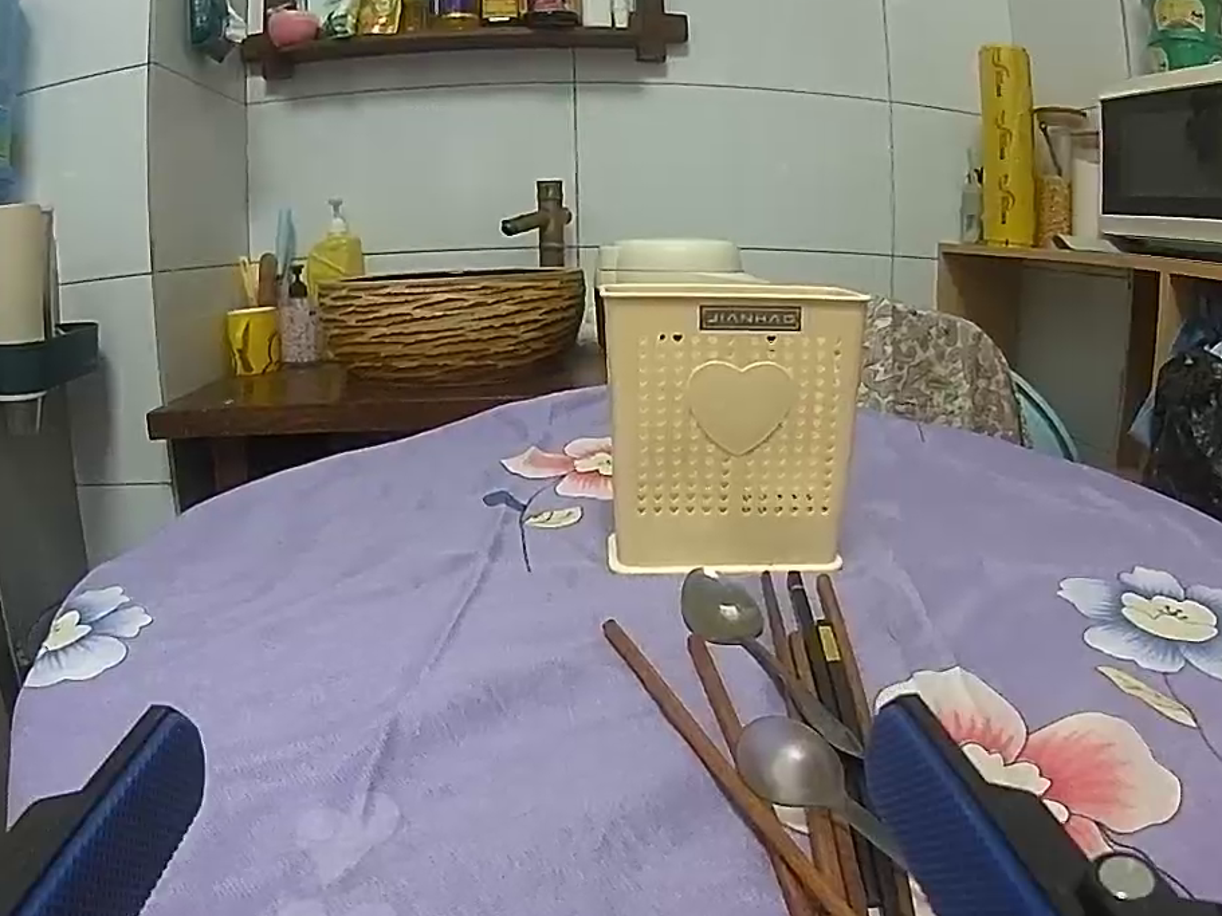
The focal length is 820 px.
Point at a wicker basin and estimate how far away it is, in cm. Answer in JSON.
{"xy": [455, 325], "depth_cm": 101.8}
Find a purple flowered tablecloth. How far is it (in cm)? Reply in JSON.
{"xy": [401, 714], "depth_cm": 31.6}
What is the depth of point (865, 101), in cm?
133.3
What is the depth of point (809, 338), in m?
0.404
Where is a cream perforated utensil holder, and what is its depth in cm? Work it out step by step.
Pixel: (730, 445)
Opposite edges: (613, 427), (853, 422)
Size in the image = sqrt((853 - 613)^2 + (427 - 422)^2) = 240 px
Actual size: about 13.0 cm
Depth = focal length * actual size / size in the image = 820 * 13.0 / 240 = 44.4 cm
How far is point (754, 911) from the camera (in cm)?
20.8
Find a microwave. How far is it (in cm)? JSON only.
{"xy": [1206, 164], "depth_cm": 74.6}
